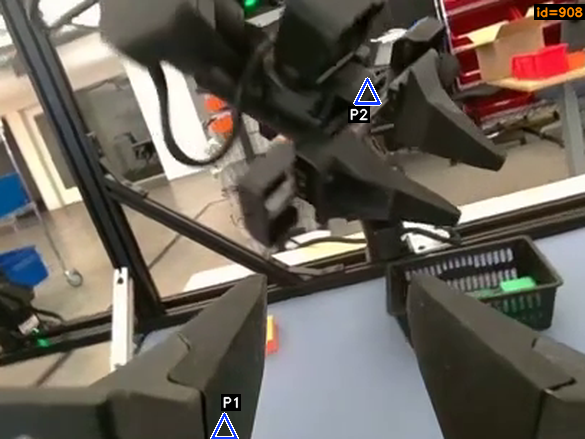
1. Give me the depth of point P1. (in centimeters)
Somewhere near 6.8 cm.
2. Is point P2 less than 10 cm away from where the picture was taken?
no
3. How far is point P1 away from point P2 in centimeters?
Approximately 23.2 cm.
